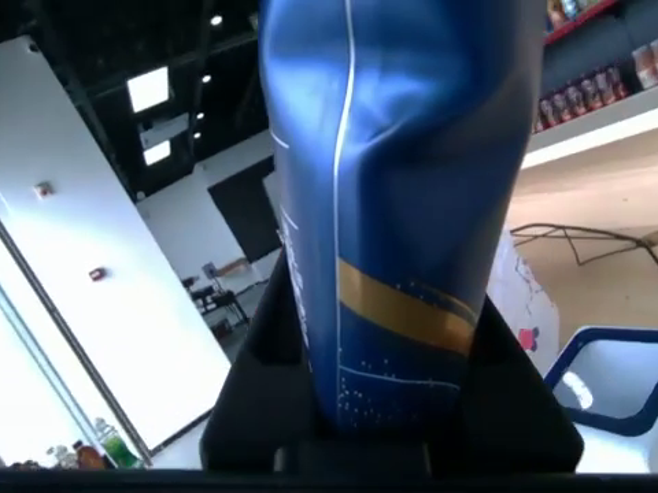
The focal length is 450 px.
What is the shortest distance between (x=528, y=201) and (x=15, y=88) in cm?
309.9

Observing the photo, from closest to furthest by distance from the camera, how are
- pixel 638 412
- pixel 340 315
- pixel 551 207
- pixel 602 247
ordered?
pixel 340 315 < pixel 638 412 < pixel 602 247 < pixel 551 207

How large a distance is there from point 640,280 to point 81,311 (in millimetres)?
2981

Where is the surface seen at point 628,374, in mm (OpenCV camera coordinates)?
(194, 83, 289)

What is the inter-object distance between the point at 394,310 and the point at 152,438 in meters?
3.277

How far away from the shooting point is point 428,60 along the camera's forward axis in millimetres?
44

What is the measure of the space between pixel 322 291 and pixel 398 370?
17 mm

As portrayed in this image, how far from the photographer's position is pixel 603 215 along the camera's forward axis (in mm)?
703

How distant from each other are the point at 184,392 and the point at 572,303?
2892 millimetres

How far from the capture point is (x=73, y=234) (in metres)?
2.819

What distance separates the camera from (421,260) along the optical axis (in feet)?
0.183

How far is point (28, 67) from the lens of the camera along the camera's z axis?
278.7cm

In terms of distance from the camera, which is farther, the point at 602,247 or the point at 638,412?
the point at 602,247

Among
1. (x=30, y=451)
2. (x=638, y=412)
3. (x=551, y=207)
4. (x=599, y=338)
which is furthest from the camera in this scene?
(x=30, y=451)

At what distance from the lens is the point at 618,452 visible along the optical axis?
0.254m

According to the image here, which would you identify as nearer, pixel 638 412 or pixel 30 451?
pixel 638 412

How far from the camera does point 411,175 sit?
0.049 meters

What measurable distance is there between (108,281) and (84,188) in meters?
0.612

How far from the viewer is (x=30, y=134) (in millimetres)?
2763

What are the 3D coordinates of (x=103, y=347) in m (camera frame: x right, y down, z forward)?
(-1.401, 0.628, 2.816)

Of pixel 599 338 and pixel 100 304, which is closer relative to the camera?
pixel 599 338

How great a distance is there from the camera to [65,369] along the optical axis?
273.8 centimetres

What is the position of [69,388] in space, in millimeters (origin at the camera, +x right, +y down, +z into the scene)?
(-1579, 865, 2752)
